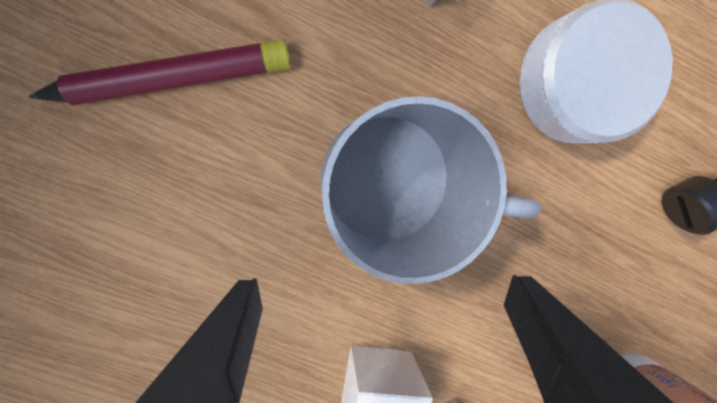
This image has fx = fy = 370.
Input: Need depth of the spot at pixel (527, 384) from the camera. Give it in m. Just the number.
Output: 0.287
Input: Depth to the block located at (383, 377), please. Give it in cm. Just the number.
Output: 23.3
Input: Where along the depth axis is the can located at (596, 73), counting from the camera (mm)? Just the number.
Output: 221
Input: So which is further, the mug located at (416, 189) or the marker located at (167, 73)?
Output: mug
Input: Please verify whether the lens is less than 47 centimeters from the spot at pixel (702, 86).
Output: Yes
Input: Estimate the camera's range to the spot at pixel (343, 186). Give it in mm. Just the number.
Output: 245
